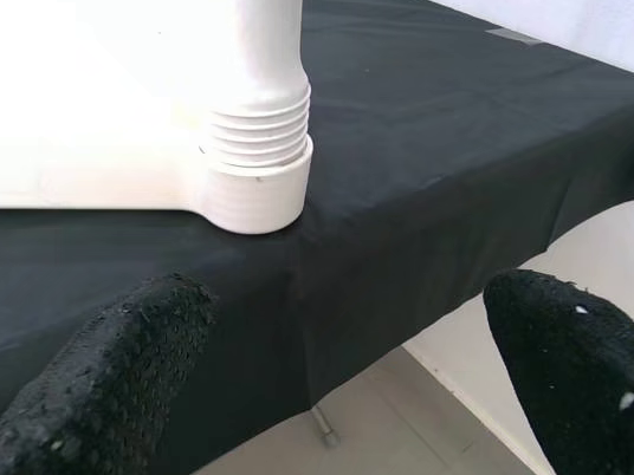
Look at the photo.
**What depth does the camera see the spot at pixel (452,175) at (inches)? Answer in a sentence.**
The camera is separated from the spot at pixel (452,175) by 13.5 inches.

**Which is farther away in this picture, the ribbed collar near (257,143) or the spot at pixel (578,431)? Answer in a sentence.**
Between the ribbed collar near (257,143) and the spot at pixel (578,431), the one lying at greater depth is the ribbed collar near (257,143).

**closest to cam between the spot at pixel (621,434) and the spot at pixel (89,279)? Answer in a sentence.**
Between the spot at pixel (621,434) and the spot at pixel (89,279), the one that comes first in depth is the spot at pixel (621,434).

